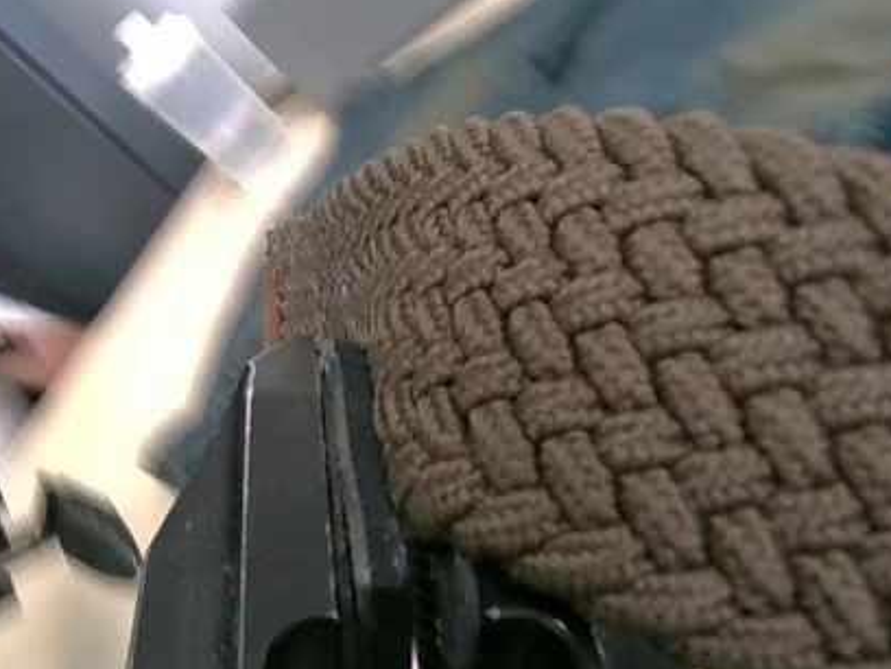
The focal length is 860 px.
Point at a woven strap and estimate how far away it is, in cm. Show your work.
Pixel: (697, 361)
Opposite edges: (603, 621), (829, 150)
Apparent span = sqrt((829 - 603)^2 + (621 - 150)^2) = 522 px
Physical span: about 3.5 cm
Distance = focal length * physical span / apparent span = 860 * 3.5 / 522 = 5.8 cm
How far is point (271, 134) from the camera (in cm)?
76.8
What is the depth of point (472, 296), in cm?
6.4
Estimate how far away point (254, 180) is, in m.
0.784
